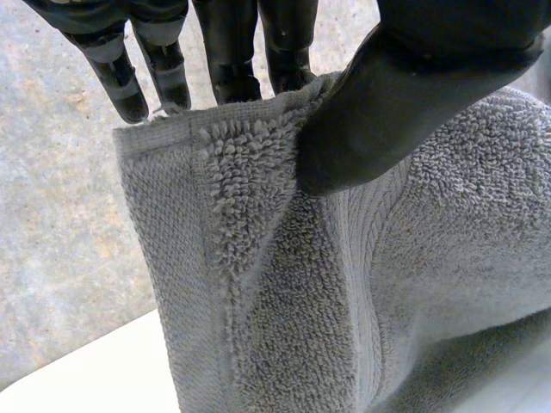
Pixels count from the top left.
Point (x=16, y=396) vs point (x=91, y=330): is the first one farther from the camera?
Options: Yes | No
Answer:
No
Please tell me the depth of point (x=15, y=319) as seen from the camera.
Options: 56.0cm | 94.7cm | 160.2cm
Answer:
56.0cm
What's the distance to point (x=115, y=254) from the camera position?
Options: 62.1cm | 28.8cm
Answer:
62.1cm
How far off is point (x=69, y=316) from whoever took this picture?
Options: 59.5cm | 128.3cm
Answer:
59.5cm
